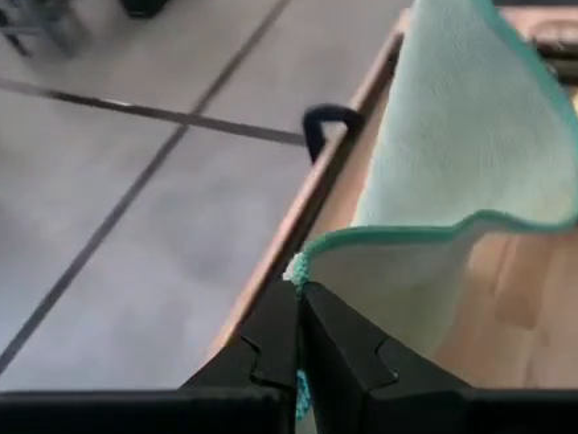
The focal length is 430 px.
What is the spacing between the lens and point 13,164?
246.9 cm

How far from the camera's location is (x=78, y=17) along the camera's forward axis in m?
3.422

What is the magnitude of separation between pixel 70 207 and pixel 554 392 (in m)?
2.374

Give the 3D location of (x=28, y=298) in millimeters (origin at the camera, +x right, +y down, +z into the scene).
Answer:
(-1160, 362, 1824)

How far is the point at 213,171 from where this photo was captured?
79.29 inches

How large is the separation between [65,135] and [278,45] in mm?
1380

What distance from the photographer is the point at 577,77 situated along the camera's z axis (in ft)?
2.023

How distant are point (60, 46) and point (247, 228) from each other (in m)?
2.519

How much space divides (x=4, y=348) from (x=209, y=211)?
3.372ft

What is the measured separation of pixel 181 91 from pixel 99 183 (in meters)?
0.728

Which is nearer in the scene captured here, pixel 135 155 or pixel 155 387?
pixel 155 387

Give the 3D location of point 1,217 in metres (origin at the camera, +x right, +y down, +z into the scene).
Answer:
(-1.545, 0.003, 2.206)

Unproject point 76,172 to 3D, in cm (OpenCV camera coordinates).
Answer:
(-116.3, -24.2, 227.6)

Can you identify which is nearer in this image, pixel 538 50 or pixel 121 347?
pixel 538 50

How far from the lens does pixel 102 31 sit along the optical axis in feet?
10.644

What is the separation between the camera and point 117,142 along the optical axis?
234.8 centimetres

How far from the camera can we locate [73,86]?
284.4 cm

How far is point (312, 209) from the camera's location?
23.73 inches

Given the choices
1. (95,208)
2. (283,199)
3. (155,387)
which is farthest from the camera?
(95,208)

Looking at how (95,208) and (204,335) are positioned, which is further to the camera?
(95,208)

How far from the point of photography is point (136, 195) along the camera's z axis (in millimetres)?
2045

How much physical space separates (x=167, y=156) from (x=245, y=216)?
64.1 centimetres

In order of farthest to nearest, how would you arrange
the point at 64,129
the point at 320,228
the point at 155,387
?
the point at 64,129 → the point at 155,387 → the point at 320,228
